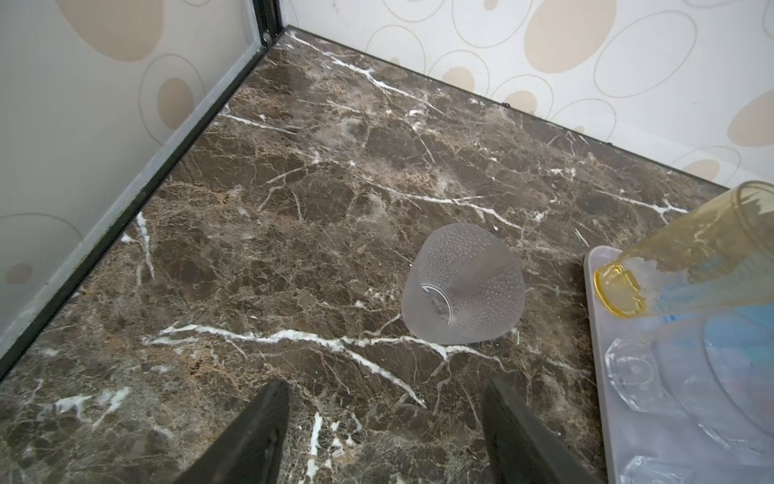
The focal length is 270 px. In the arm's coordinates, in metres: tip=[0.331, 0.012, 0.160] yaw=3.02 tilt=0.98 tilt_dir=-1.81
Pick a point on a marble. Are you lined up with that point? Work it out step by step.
Marble: at (246, 286)
Going straight down, the gripper lands at: (348, 400)
Error right in the picture ≈ -0.098 m
Error up in the picture ≈ 0.087 m
Picture right, in the arm's axes = (cos(yaw), sin(yaw)) = (cos(3.02), sin(3.02)) = (-0.993, 0.121)
Picture up, in the arm's axes = (-sin(yaw), cos(yaw)) = (-0.121, -0.993)
Move = error right × picture right + error up × picture up = -0.098 × (-0.993, 0.121) + 0.087 × (-0.121, -0.993) = (0.087, -0.098) m
New position = tip + move = (0.331, 0.012) + (0.087, -0.098) = (0.418, -0.086) m
Length of the move = √(0.087² + (-0.098)²) = 0.131 m
Lined up (within 0.02 m)? 0.131 ≥ 0.02, so no
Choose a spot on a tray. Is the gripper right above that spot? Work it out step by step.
Tray: at (635, 432)
Going straight down, the gripper lands at: (348, 400)
Error right in the picture ≈ 0.268 m
Error up in the picture ≈ -0.026 m
Picture right, in the arm's axes = (cos(yaw), sin(yaw)) = (cos(3.02), sin(3.02)) = (-0.993, 0.121)
Picture up, in the arm's axes = (-sin(yaw), cos(yaw)) = (-0.121, -0.993)
Move = error right × picture right + error up × picture up = 0.268 × (-0.993, 0.121) + (-0.026) × (-0.121, -0.993) = (-0.263, 0.058) m
New position = tip + move = (0.331, 0.012) + (-0.263, 0.058) = (0.068, 0.070) m
Length of the move = √((-0.263)² + 0.058²) = 0.269 m
Lined up (within 0.02 m)? 0.269 ≥ 0.02, so no
